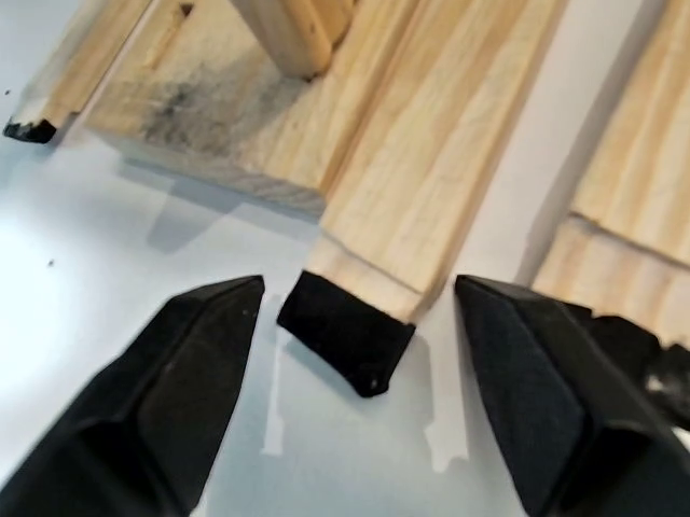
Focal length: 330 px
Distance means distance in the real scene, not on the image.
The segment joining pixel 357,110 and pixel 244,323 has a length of 0.08 m.
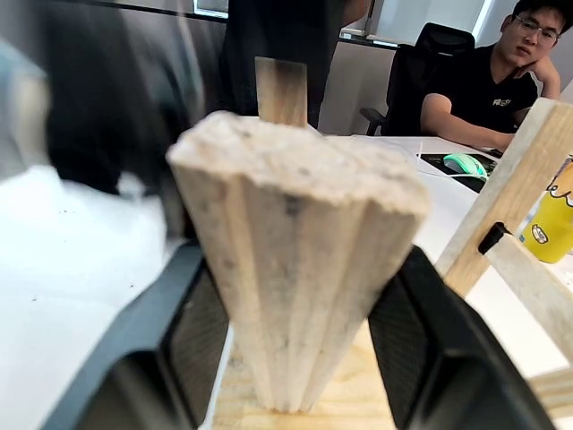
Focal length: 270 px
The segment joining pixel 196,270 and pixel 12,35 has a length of 0.13 m.
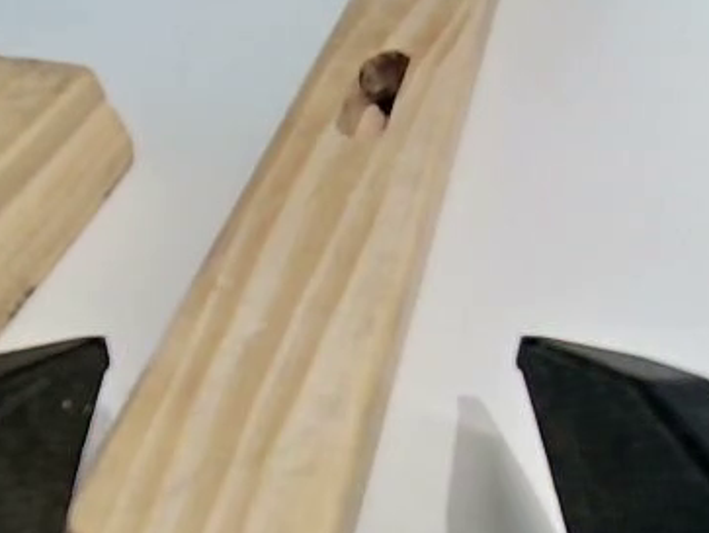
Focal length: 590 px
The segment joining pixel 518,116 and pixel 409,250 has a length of 0.07 m.
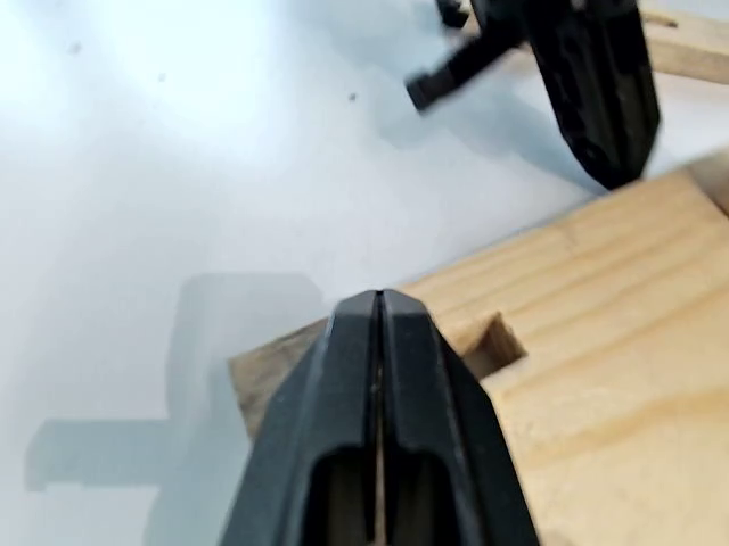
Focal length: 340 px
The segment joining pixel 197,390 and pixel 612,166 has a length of 0.18 m.
